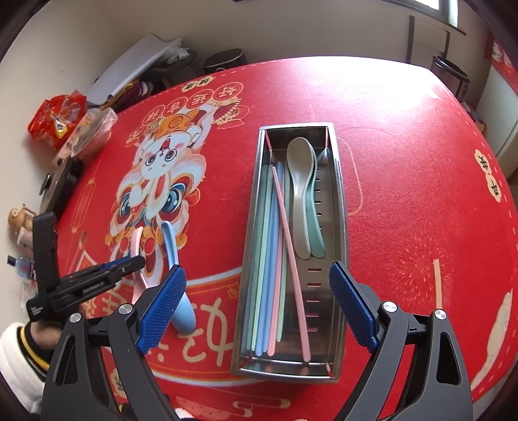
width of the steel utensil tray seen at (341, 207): 9.6 centimetres
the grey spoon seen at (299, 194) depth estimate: 21.6 centimetres
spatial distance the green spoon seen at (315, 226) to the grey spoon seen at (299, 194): 4.1 centimetres
